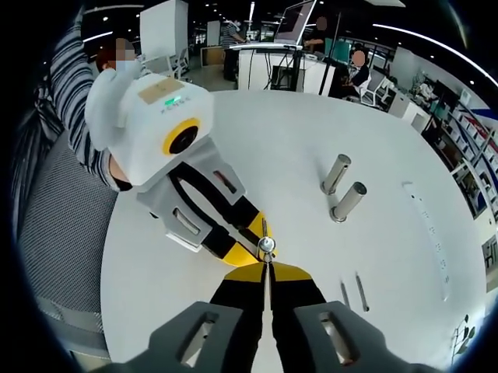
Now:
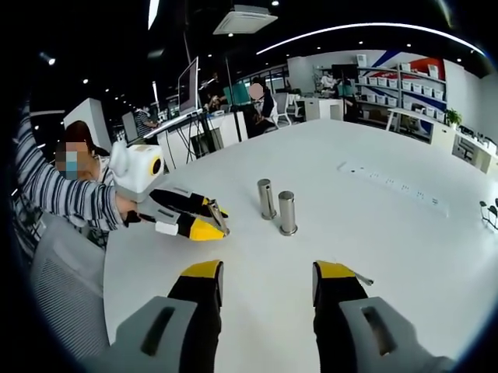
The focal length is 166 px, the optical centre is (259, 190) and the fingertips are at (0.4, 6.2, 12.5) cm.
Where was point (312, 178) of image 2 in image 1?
[379, 177]
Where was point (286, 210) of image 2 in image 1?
[351, 200]
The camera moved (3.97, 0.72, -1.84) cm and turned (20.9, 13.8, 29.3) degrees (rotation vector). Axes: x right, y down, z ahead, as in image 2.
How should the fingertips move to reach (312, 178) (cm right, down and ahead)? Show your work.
Same point in image 1: (379, 177)
Lens distortion: too large to triangulate
Estimated depth ~ 35.0 cm
Right of the camera ~ 11.7 cm
Down from the camera ~ -2.8 cm
Offset = (right, down, depth) - fingertips = (11.7, -2.8, 35.0) - (0.4, 6.2, 12.5) = (11.3, -9.0, 22.5) cm
Is that point where the fingertips would close? no
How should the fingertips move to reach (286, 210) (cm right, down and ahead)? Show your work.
Same point in image 1: (351, 200)
Lens distortion: too large to triangulate
Estimated depth ~ 20.6 cm
Right of the camera ~ 3.5 cm
Down from the camera ~ 2.4 cm
Offset = (right, down, depth) - fingertips = (3.5, 2.4, 20.6) - (0.4, 6.2, 12.5) = (3.1, -3.8, 8.1) cm
Is that point where the fingertips would close? no
